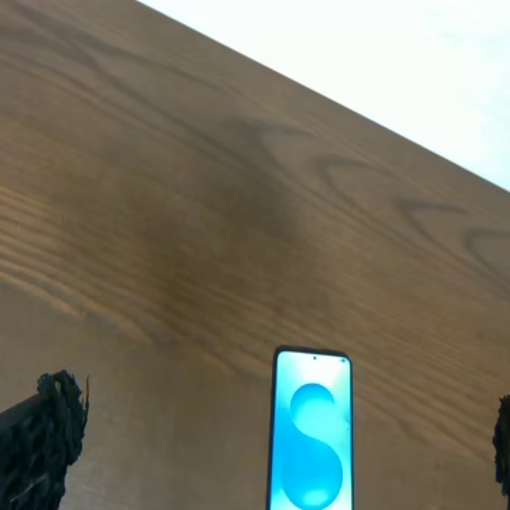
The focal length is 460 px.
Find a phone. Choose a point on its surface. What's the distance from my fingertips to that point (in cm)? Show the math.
Where the fingertips would meet: at (285, 418), depth ≈ 9.5 cm
Phone: at (309, 459), depth ≈ 38.9 cm
Forward = object depth - fingertip depth = 38.9 - 9.5 = 29.4 cm
Right of the fingertips ≈ 1.8 cm
Down from the fingertips ≈ 13.9 cm
Total distance = √(forward² + right² + down²) = √(29.4² + 1.8² + 13.9²) = 32.6 cm
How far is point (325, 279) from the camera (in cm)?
46.9
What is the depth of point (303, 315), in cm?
44.5
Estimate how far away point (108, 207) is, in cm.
41.8
